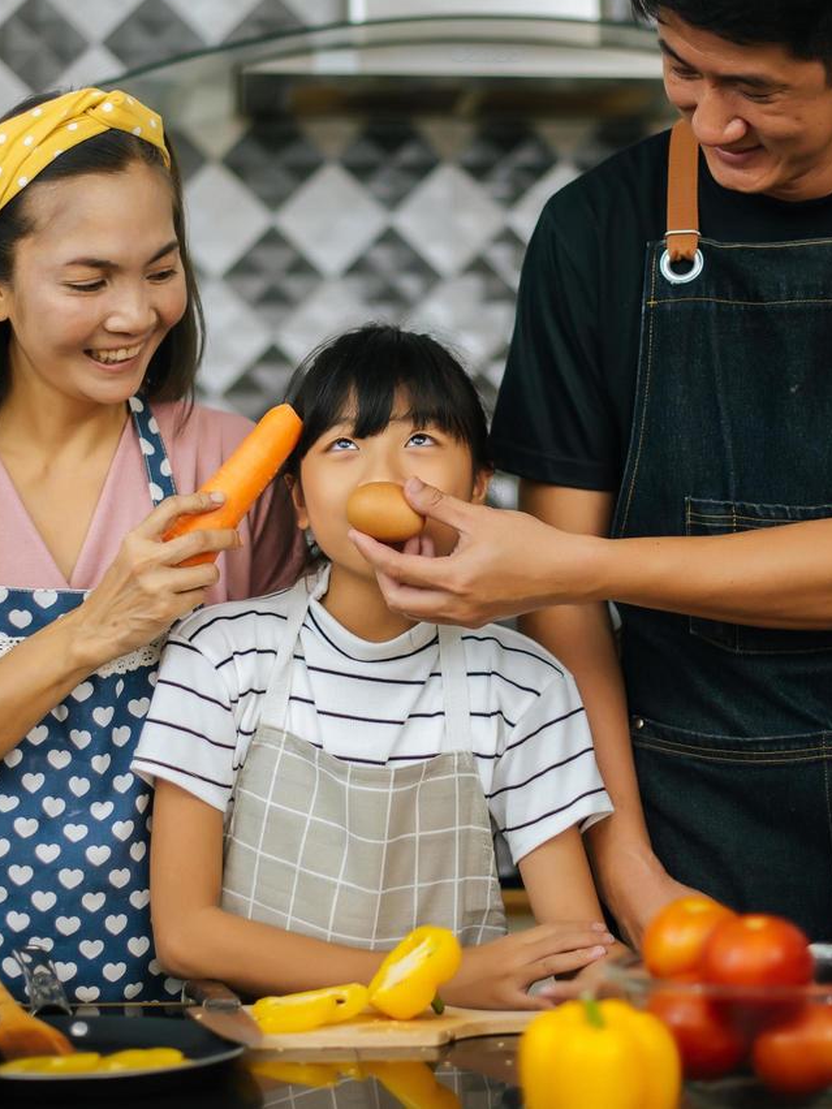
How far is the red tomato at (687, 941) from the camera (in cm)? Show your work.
Endpoints: (708, 898), (652, 976)
True size: about 5.2 cm
Size in pixels = sqrt((708 - 652)^2 + (976 - 898)^2) = 96 px
Focal length: about 1700 px
Depth = focal length * true size / size in pixels = 1700 * 5.2 / 96 = 92.1 cm
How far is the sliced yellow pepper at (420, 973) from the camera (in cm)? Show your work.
Endpoints: (445, 927), (388, 1018)
True size: about 7.2 cm
Size in pixels = sqrt((445 - 388)^2 + (1018 - 927)^2) = 107 px
Depth = focal length * true size / size in pixels = 1700 * 7.2 / 107 = 114.4 cm
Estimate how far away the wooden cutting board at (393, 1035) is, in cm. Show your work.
Endpoints: (250, 1048), (538, 1011)
True size: about 19.0 cm
Size in pixels = sqrt((538 - 250)^2 + (1048 - 1011)^2) = 290 px
Depth = focal length * true size / size in pixels = 1700 * 19.0 / 290 = 111.4 cm
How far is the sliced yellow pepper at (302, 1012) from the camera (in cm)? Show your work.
Endpoints: (253, 1019), (368, 1001)
True size: about 7.9 cm
Size in pixels = sqrt((368 - 253)^2 + (1019 - 1001)^2) = 116 px
Depth = focal length * true size / size in pixels = 1700 * 7.9 / 116 = 115.8 cm
